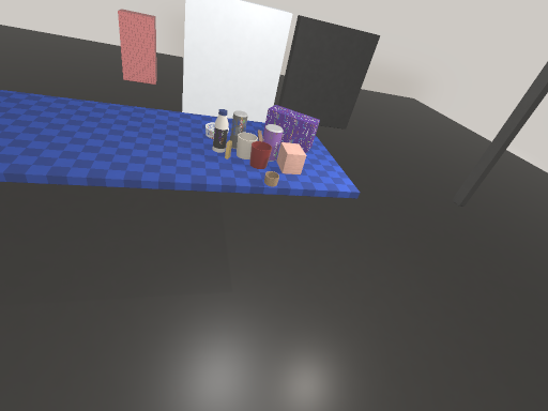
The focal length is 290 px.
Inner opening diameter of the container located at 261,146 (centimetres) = 7
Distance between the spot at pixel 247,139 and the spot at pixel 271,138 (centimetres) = 10
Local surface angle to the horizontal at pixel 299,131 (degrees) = 90
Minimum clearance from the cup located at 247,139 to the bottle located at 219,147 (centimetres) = 4
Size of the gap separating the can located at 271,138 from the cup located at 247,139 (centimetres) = 2
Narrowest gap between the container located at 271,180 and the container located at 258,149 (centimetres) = 6
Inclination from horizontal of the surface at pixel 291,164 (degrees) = 90
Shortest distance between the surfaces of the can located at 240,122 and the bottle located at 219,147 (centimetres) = 3
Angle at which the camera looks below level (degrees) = 35
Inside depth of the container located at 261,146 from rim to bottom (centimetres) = 7
